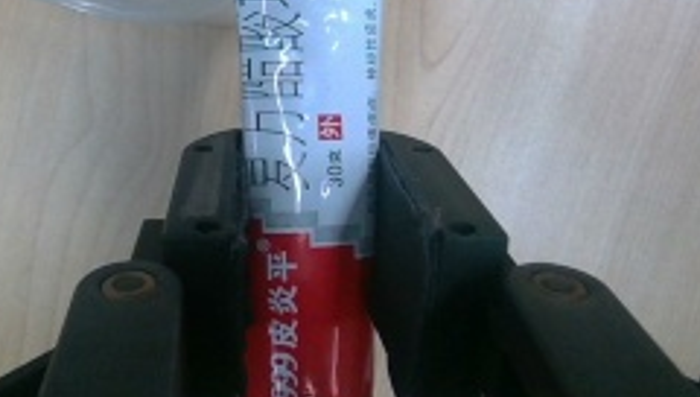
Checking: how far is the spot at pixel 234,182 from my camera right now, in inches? 3.6 inches or so.
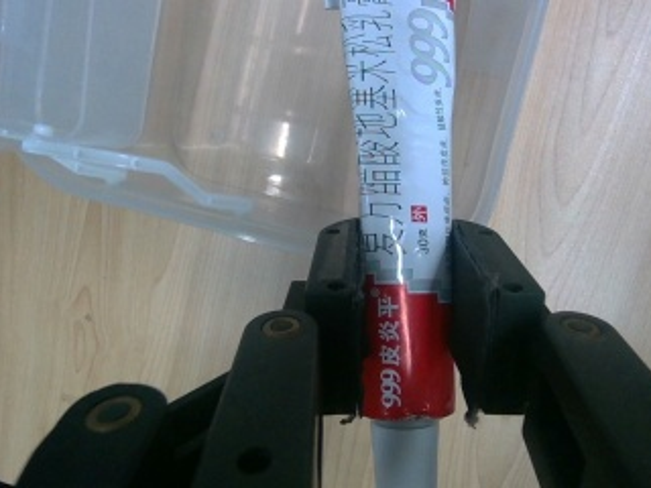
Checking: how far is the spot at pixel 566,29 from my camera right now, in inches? 8.5 inches or so.
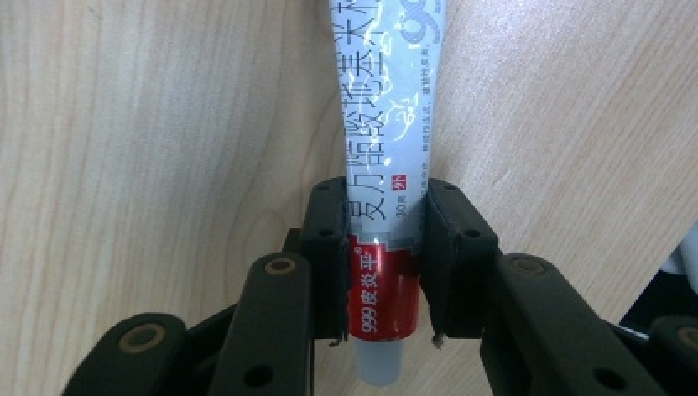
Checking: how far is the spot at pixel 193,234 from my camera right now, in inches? 4.7 inches or so.
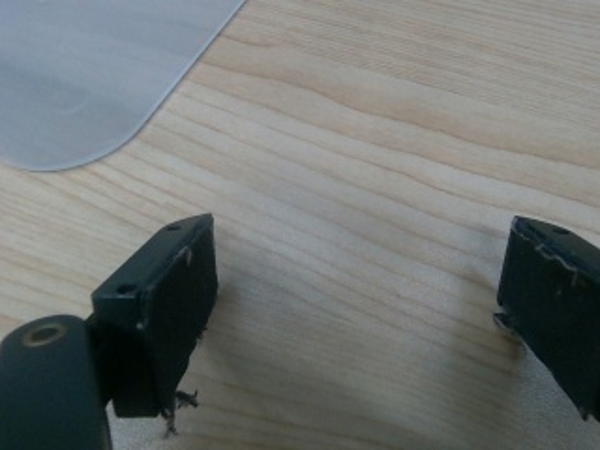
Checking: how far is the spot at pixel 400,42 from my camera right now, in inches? 6.9 inches or so.
